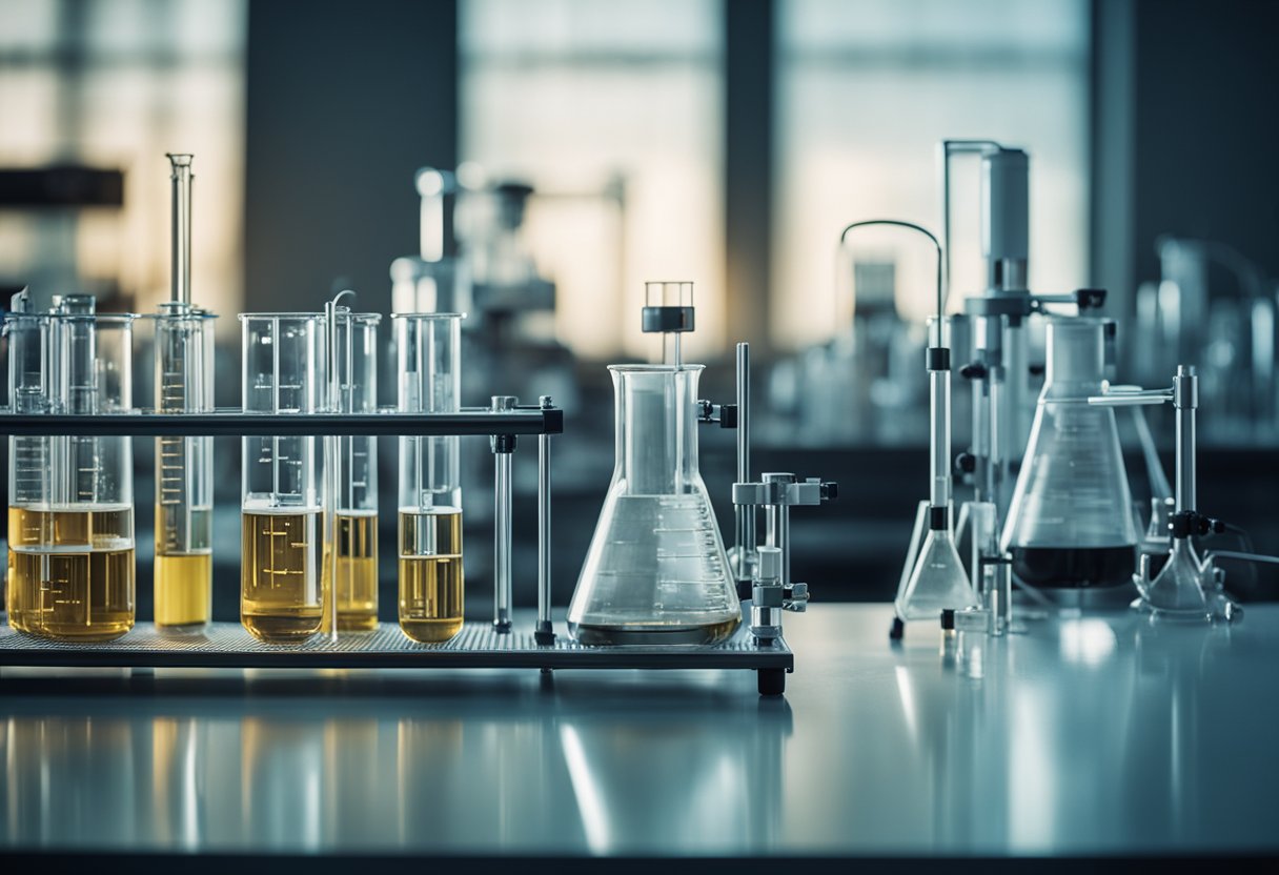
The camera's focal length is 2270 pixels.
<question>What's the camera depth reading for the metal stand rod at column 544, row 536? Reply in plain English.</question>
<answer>From the viewpoint of this photo, the metal stand rod at column 544, row 536 is 1158 mm away.</answer>
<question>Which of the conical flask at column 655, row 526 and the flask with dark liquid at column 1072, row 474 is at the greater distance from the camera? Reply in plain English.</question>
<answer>Checking the conical flask at column 655, row 526 against the flask with dark liquid at column 1072, row 474, the farther from the camera turns out to be the flask with dark liquid.</answer>
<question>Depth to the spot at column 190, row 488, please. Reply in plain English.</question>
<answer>The estimated depth of the spot at column 190, row 488 from the camera is 1186 mm.</answer>
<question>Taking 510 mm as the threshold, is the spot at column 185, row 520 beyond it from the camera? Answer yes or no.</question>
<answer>Yes</answer>
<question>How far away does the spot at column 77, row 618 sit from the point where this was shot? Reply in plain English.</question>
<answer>Along the camera's viewing axis, the spot at column 77, row 618 is 1141 mm out.</answer>
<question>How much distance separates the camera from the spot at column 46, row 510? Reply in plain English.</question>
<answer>Seen from the camera, the spot at column 46, row 510 lies at a depth of 1141 mm.</answer>
